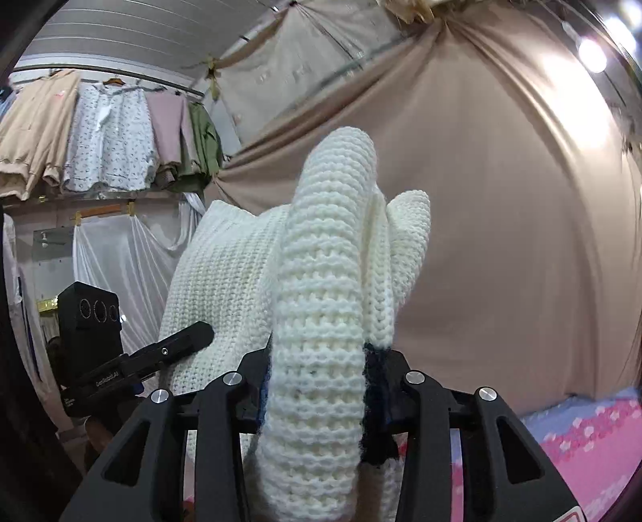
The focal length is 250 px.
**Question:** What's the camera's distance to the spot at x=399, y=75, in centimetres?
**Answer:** It's roughly 45.6 centimetres from the lens.

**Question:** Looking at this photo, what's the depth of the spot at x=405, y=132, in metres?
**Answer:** Its depth is about 0.507 metres.

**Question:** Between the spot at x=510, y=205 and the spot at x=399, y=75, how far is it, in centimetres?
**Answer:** ~41.1 centimetres

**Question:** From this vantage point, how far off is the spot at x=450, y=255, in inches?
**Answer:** Somewhere near 20.9 inches.

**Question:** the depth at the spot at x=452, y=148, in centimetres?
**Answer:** 46.4 centimetres or so.

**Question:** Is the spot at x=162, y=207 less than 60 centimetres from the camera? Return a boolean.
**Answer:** False

